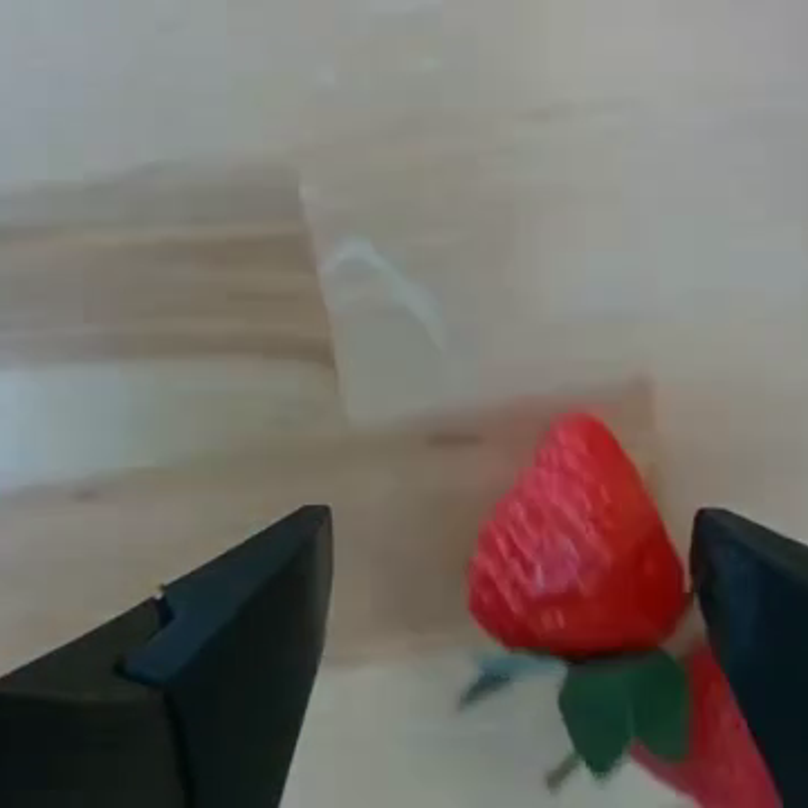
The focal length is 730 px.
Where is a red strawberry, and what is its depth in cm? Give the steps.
Pixel: (573, 573)
Edges: (504, 499), (677, 619)
Size in the image = sqrt((677 - 504)**2 + (619 - 499)**2) = 211 px
Physical size ~ 3.1 cm
Depth = focal length * physical size / size in the image = 730 * 3.1 / 211 = 10.7 cm
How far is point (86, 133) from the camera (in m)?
0.114
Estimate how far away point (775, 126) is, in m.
0.121
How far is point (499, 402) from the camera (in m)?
0.128
